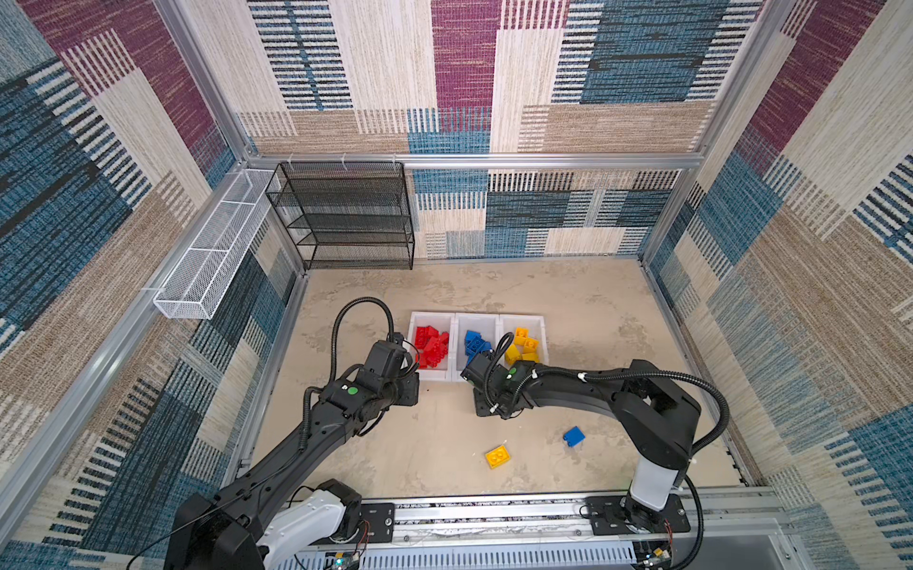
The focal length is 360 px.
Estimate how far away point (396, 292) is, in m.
1.16
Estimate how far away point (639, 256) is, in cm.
125.9
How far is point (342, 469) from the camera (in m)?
0.82
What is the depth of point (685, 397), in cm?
50.2
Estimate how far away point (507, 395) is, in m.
0.64
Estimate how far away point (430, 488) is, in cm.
79.4
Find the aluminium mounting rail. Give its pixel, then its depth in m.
(515, 534), 0.739 m
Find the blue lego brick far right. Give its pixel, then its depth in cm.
(574, 436), 85.2 cm
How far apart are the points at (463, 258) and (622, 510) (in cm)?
84.1
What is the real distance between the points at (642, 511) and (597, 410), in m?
0.27
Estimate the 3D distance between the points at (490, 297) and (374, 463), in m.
0.56
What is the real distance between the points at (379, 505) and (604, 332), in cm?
73.3
